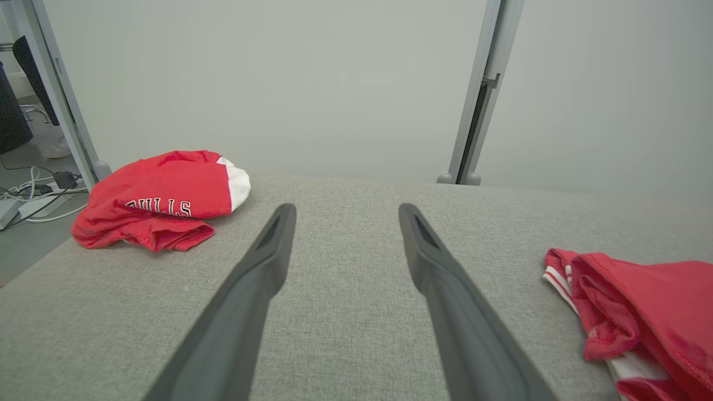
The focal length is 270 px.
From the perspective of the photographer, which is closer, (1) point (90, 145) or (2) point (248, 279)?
(2) point (248, 279)

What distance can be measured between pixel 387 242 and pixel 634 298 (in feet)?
0.648

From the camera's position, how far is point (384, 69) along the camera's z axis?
0.635 meters

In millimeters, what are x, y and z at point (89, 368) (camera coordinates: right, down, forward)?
(-180, 105, 167)

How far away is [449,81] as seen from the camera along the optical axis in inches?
25.39

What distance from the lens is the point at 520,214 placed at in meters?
0.357

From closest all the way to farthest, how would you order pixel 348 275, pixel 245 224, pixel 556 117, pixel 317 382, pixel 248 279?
pixel 248 279 → pixel 317 382 → pixel 348 275 → pixel 245 224 → pixel 556 117

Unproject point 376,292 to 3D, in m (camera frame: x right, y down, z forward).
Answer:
(0.015, 0.069, 0.231)

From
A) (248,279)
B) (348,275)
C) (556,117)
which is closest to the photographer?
(248,279)

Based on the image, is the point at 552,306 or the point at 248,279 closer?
the point at 248,279

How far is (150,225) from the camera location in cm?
26.0

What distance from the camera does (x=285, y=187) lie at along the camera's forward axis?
0.397 m

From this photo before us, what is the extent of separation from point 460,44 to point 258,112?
51.4cm

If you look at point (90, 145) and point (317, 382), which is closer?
point (317, 382)

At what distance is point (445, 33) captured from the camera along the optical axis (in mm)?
595

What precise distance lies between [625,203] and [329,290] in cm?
48.9

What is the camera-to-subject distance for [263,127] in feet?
2.326

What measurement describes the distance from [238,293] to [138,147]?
922 millimetres

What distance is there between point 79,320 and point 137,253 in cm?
8.0

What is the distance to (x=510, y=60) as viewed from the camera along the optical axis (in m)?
0.626

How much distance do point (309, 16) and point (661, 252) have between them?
0.724 metres

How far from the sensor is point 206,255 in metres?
0.263

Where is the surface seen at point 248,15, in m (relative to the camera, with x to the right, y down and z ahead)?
(-0.246, -0.439, 0.583)
